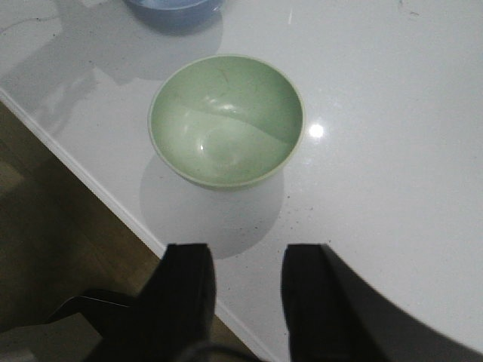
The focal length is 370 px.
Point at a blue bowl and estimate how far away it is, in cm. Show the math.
Location: (171, 15)
Opposite edges: (136, 15), (213, 15)
Size in pixels = 213 - 136 = 77 px
True size ≈ 8.8 cm
Depth = focal length * true size / size in pixels = 370 * 8.8 / 77 = 42.3 cm
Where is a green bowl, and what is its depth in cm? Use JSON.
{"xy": [225, 117], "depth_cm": 36.3}
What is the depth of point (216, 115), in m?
0.362
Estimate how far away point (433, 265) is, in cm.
32.4
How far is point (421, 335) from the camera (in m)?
0.072
